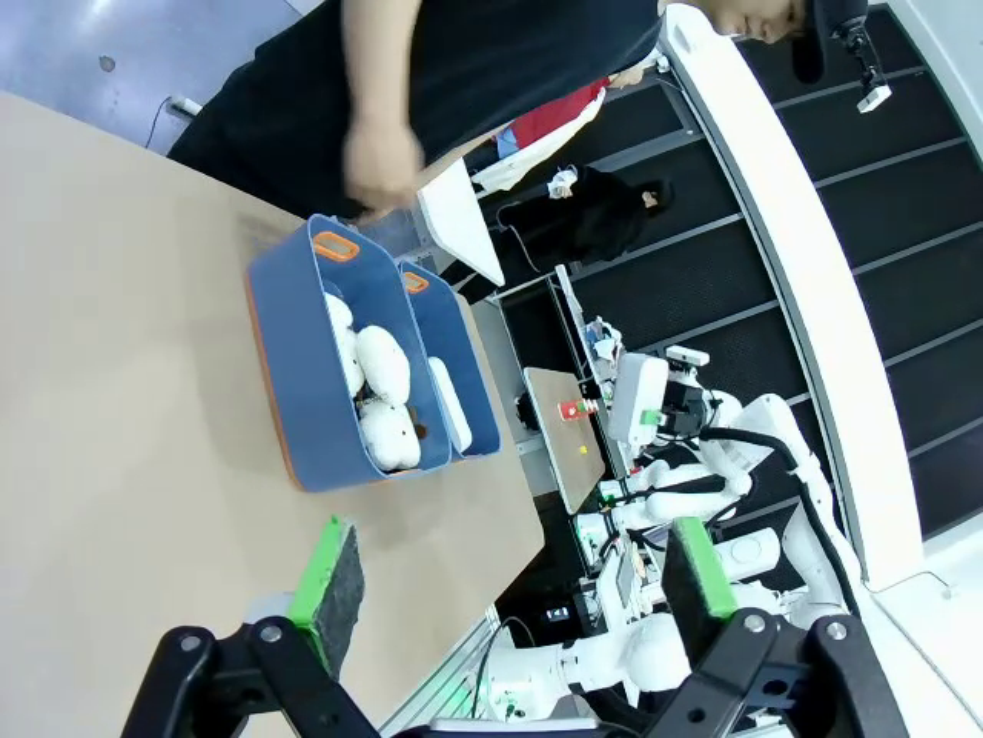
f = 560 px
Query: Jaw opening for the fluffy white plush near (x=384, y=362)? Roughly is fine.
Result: About 51 millimeters, judging by the image.
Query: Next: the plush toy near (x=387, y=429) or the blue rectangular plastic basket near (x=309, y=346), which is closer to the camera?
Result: the blue rectangular plastic basket
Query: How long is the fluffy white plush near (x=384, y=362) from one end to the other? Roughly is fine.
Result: 95 millimeters or so.
